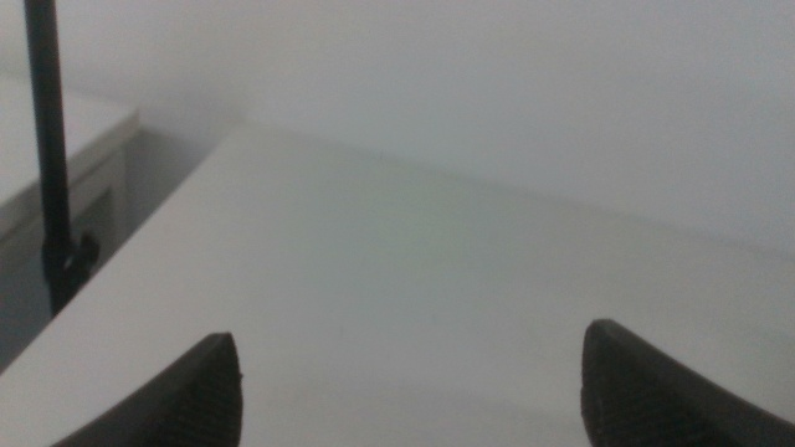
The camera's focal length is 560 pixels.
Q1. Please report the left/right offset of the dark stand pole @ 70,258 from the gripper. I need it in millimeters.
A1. Best guess: 249 mm to the left.

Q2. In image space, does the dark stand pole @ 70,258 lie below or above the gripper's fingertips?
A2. In the picture, the dark stand pole @ 70,258 is above the gripper's fingertips.

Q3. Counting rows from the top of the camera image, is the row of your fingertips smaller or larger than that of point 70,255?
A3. The row number is larger for the fingertips.

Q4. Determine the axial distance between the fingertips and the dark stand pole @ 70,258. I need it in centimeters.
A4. Still 28.7 cm.

